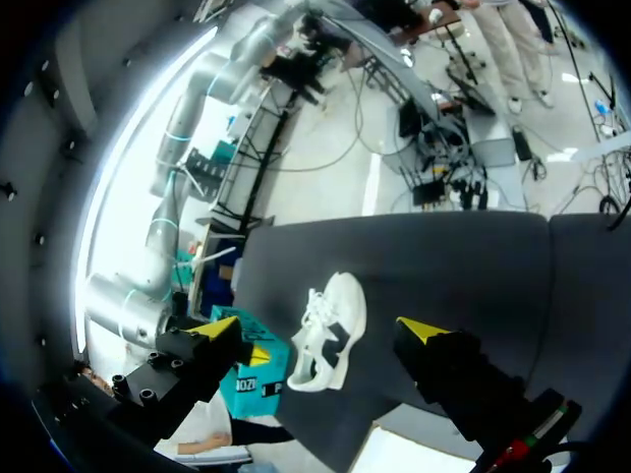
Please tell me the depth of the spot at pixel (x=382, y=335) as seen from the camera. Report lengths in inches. 15.4 in
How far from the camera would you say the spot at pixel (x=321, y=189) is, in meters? 2.141 m
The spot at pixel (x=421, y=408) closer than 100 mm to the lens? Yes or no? No
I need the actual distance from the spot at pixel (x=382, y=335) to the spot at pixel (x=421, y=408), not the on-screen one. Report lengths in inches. 7.2 in
